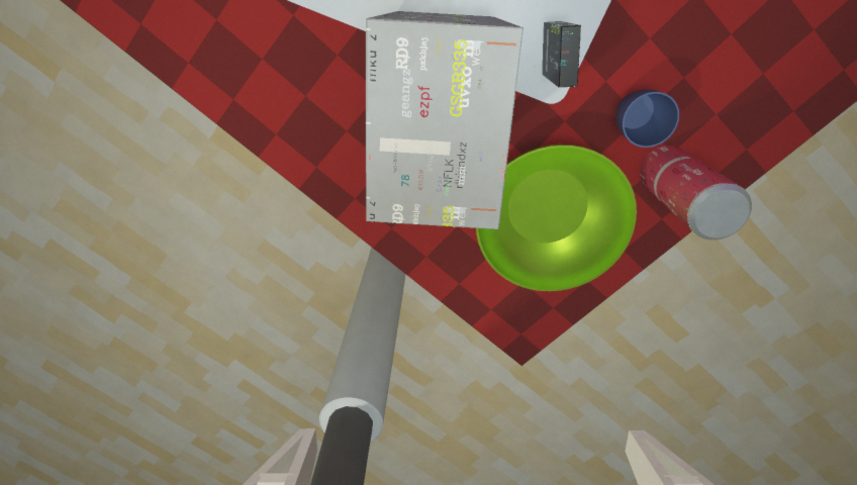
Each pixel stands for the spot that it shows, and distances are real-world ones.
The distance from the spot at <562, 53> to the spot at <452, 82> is 0.160 m.
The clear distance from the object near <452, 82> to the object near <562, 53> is 0.049 m.
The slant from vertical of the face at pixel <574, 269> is 35 degrees.
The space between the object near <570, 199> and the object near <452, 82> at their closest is 0.018 m.
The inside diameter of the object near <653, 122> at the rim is 0.050 m.
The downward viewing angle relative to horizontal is 64 degrees.
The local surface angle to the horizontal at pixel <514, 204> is 0 degrees.
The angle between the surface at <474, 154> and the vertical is 90 degrees.
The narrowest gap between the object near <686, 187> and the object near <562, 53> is 0.133 m.
